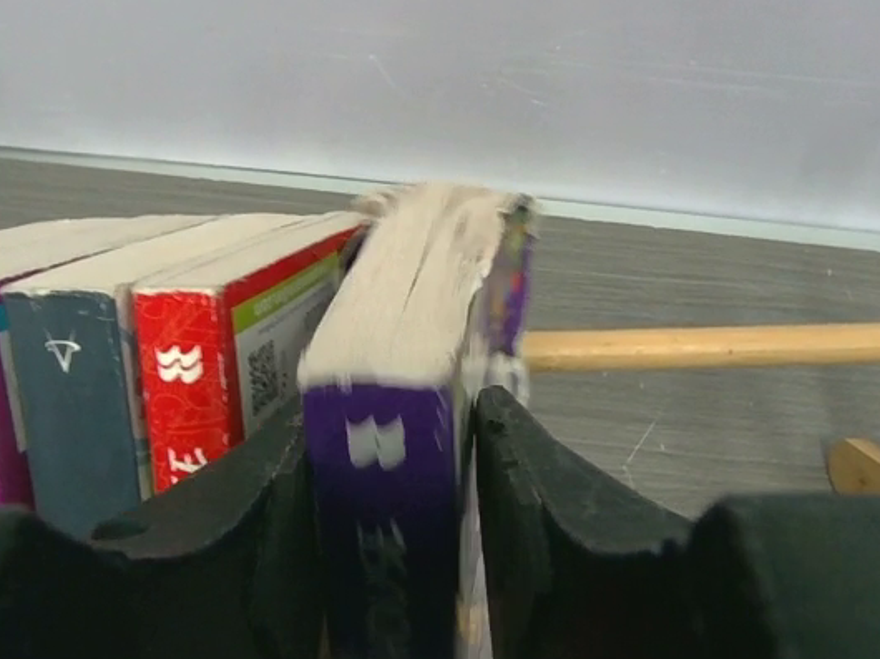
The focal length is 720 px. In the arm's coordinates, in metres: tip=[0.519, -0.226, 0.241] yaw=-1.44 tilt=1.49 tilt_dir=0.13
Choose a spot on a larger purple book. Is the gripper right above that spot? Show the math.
Larger purple book: pixel (414, 344)
Going straight down, the gripper lands at: (404, 402)
Gap right in the image ≈ 0.001 m
Gap up in the image ≈ -0.008 m, ignoring height (the point only appears above the landing spot because of the viewpoint)
Image right, in the arm's axes = (cos(yaw), sin(yaw)) = (cos(-1.44), sin(-1.44)) = (0.130, -0.991)
Image up, in the arm's axes = (-sin(yaw), cos(yaw)) = (0.991, 0.130)
Move = gap right · image right + gap up · image up = 0.001 · (0.130, -0.991) + (-0.008) · (0.991, 0.130) = (-0.008, -0.002) m
Goal = tip + move = (0.519, -0.226) + (-0.008, -0.002) = (0.511, -0.228) m
Distance to move = √((-0.008)² + (-0.002)²) = 0.008 m
Lined up (within 0.02 m)? 0.008 < 0.02, so yes
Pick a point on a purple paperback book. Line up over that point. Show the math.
Purple paperback book: pixel (384, 432)
Going straight down, the gripper lands at: (404, 402)
Gap right in the image ≈ -0.003 m
Gap up in the image ≈ -0.023 m
Image right, in the arm's axes = (cos(yaw), sin(yaw)) = (cos(-1.44), sin(-1.44)) = (0.130, -0.991)
Image up, in the arm's axes = (-sin(yaw), cos(yaw)) = (0.991, 0.130)
Move = gap right · image right + gap up · image up = -0.003 · (0.130, -0.991) + (-0.023) · (0.991, 0.130) = (-0.023, 0.000) m
Goal = tip + move = (0.519, -0.226) + (-0.023, 0.000) = (0.496, -0.226) m
Distance to move = √((-0.023)² + 0.000²) = 0.023 m
Lined up to begin with (within 0.02 m)? 0.023 ≥ 0.02, so no
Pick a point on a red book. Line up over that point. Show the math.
Red book: pixel (228, 312)
Going straight down, the gripper lands at: (404, 402)
Gap right in the image ≈ -0.030 m
Gap up in the image ≈ 0.000 m
Image right, in the arm's axes = (cos(yaw), sin(yaw)) = (cos(-1.44), sin(-1.44)) = (0.130, -0.991)
Image up, in the arm's axes = (-sin(yaw), cos(yaw)) = (0.991, 0.130)
Move = gap right · image right + gap up · image up = -0.030 · (0.130, -0.991) + 0.000 · (0.991, 0.130) = (-0.004, 0.030) m
Goal = tip + move = (0.519, -0.226) + (-0.004, 0.030) = (0.515, -0.196) m
Distance to move = √((-0.004)² + 0.030²) = 0.030 m
Lined up to begin with (within 0.02 m)? 0.030 ≥ 0.02, so no
